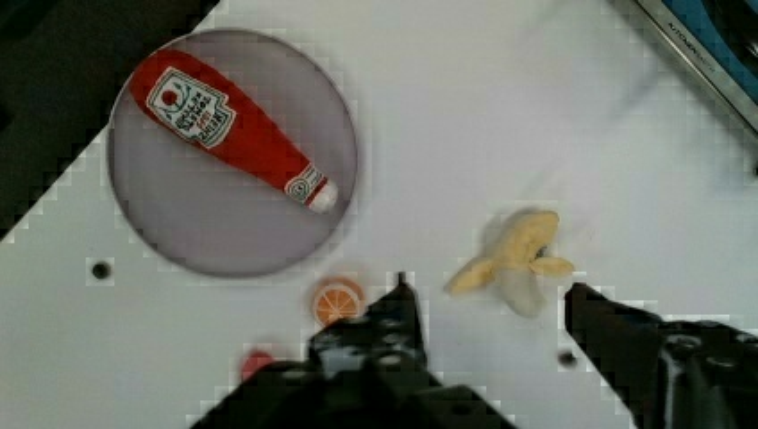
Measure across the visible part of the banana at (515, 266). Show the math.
Actual span ~ 7.1 cm
Edge pixels: (489, 240), (538, 288)
Apparent span = sqrt((538 - 489)**2 + (288 - 240)**2) = 69 px
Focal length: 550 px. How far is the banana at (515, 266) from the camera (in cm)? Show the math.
Depth = focal length * actual span / apparent span = 550 * 7.1 / 69 = 56.6 cm
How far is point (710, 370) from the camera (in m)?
0.111
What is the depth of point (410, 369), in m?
0.106
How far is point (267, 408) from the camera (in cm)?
9.1
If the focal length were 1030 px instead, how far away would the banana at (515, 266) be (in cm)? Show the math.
Depth = focal length * actual span / apparent span = 1030 * 7.1 / 69 = 106.0 cm
